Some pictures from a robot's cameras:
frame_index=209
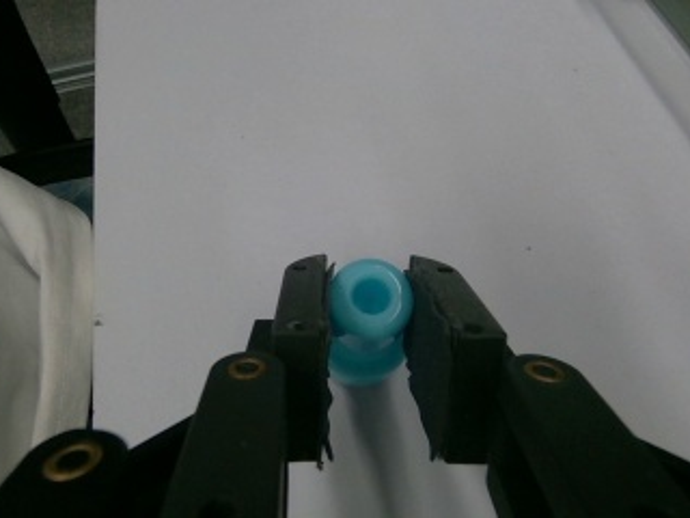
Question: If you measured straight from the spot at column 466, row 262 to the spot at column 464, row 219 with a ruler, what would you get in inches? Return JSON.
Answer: {"estimate_in": 0.6}

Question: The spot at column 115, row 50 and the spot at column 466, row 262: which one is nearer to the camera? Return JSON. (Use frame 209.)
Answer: {"estimate": "spot at column 466, row 262"}

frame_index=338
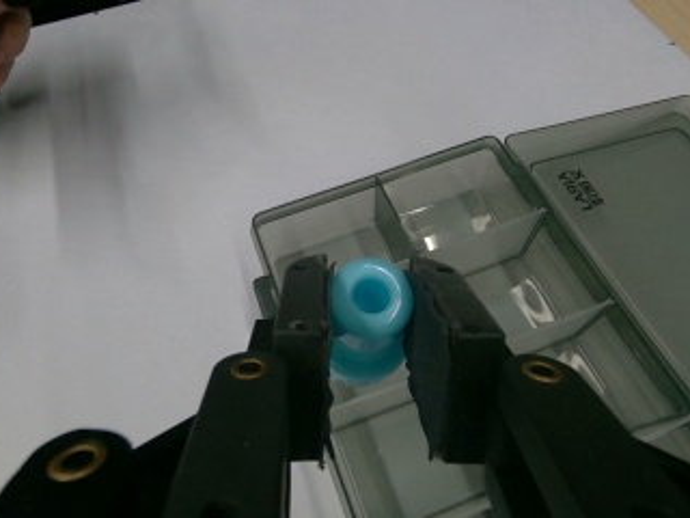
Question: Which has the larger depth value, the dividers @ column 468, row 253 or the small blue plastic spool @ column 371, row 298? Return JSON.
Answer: {"estimate": "dividers"}

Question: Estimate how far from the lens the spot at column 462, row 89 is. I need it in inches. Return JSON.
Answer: {"estimate_in": 12.4}

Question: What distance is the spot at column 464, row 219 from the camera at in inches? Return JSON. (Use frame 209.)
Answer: {"estimate_in": 5.7}

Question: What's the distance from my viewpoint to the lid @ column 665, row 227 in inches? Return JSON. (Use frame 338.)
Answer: {"estimate_in": 10.1}

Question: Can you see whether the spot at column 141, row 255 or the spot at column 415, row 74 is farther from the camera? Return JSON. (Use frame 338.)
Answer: {"estimate": "spot at column 415, row 74"}

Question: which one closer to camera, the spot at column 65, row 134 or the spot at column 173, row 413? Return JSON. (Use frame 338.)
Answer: {"estimate": "spot at column 173, row 413"}

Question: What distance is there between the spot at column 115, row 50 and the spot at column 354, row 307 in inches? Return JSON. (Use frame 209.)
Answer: {"estimate_in": 6.6}

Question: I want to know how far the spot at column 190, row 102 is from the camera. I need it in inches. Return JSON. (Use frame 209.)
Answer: {"estimate_in": 6.6}

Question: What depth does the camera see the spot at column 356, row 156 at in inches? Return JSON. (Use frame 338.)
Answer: {"estimate_in": 11.5}

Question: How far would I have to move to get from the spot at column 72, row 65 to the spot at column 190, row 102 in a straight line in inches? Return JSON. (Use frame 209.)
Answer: {"estimate_in": 47.2}

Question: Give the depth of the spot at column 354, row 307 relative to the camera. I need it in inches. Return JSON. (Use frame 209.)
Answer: {"estimate_in": 3.0}

